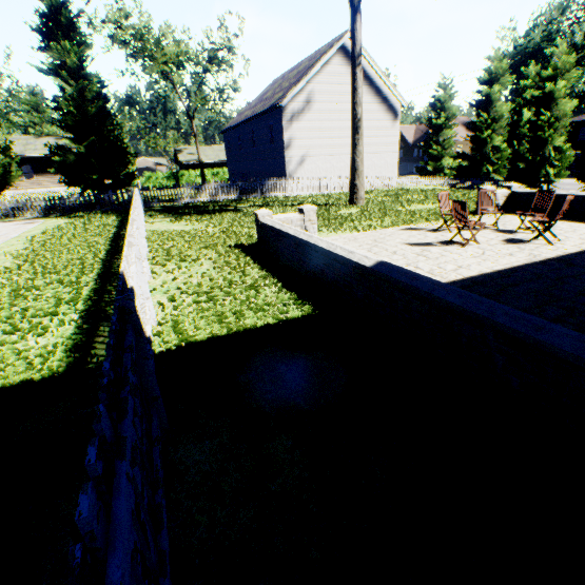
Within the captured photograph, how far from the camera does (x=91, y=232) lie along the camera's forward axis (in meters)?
14.0

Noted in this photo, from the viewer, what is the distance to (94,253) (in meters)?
10.5

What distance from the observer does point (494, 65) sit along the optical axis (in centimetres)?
2799

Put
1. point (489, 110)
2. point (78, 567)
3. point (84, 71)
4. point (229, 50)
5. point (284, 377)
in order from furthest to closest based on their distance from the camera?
point (229, 50) > point (489, 110) > point (84, 71) > point (284, 377) > point (78, 567)

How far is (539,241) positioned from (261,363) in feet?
27.3

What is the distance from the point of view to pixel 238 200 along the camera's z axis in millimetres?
23457

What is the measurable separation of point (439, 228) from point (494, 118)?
26.8 meters

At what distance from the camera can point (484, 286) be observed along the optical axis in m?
5.86

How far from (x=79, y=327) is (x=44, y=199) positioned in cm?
2016

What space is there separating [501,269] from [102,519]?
747 centimetres

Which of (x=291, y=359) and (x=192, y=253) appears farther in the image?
(x=192, y=253)

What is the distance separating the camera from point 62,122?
71.3ft

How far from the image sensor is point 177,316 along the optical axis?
5.53 metres

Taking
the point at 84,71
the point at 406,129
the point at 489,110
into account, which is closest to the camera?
the point at 84,71

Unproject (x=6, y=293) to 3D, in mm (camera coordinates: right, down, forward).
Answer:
(-5823, 38, 7185)

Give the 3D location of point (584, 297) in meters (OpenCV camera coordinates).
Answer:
(4.62, 0.09, 5.12)

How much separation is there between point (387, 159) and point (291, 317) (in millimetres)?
27098

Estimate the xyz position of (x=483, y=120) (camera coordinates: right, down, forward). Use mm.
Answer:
(16842, -15080, 29614)

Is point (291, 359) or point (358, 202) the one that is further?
point (358, 202)

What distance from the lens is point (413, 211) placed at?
14645 mm

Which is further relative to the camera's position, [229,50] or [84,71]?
[229,50]

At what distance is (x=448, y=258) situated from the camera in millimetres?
7569

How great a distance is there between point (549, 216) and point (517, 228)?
314 centimetres
